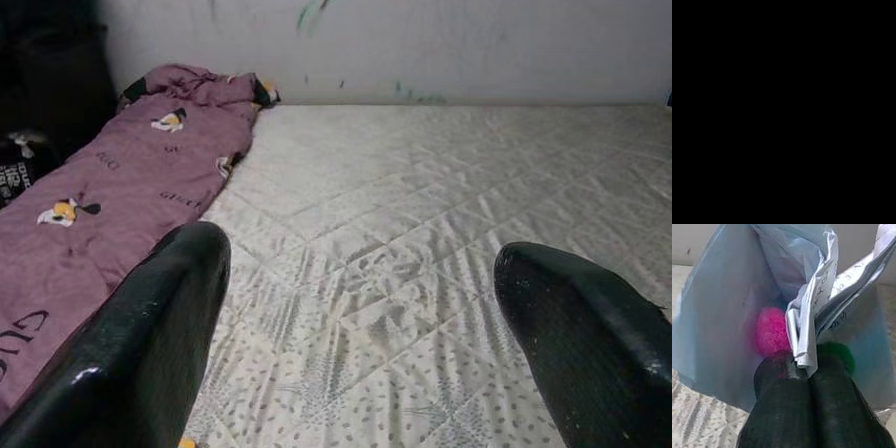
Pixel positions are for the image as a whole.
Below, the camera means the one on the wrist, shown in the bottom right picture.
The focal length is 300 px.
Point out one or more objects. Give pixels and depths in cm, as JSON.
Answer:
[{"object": "bag", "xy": [733, 325], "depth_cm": 10.8}]

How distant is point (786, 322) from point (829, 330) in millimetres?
22

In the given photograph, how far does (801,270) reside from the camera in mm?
119

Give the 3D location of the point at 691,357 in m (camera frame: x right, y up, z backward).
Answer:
(-0.029, -0.007, -0.093)

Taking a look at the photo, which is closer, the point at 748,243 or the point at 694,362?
the point at 694,362

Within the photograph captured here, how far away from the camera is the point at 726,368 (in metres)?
0.10

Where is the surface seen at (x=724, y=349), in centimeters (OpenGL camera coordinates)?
(-2.0, -0.5, -10.2)

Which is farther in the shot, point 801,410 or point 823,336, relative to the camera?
point 823,336

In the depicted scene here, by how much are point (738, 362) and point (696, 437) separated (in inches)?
19.69

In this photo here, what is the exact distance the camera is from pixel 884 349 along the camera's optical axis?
13.0cm

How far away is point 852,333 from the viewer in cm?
11.7

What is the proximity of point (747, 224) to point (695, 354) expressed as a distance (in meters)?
0.06

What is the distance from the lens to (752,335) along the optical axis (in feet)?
0.36

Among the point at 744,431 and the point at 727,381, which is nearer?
the point at 744,431

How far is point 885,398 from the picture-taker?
13.3cm

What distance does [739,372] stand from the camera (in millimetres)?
106

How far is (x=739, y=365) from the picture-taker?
10.5cm
